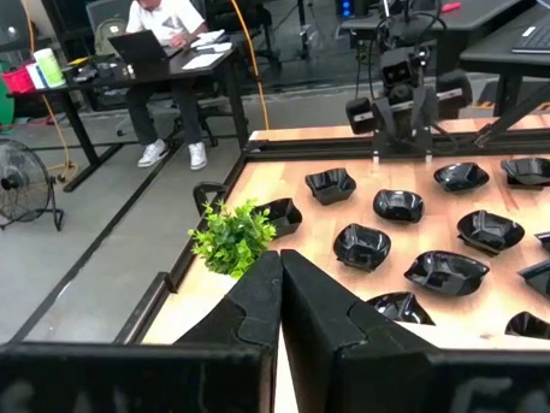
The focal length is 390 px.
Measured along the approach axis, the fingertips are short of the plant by 0.40 metres.
